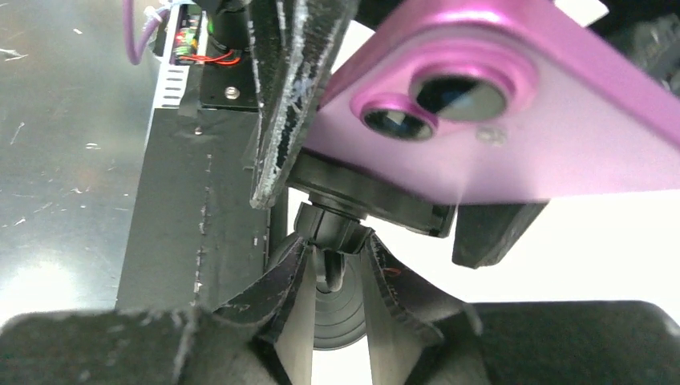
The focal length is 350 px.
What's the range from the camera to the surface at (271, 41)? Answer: 10.7 cm or so.
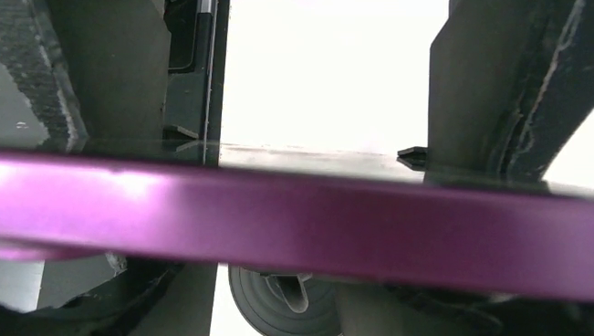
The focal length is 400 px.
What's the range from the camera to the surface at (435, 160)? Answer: 9.3 cm or so.
